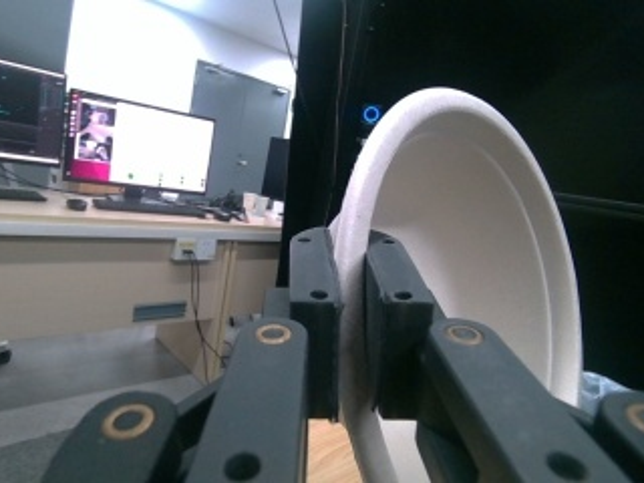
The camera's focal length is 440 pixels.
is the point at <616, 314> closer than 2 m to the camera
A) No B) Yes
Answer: B
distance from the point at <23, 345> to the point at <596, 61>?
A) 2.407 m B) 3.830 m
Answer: A
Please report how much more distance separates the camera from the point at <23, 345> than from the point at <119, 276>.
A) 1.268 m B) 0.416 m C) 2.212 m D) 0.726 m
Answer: B
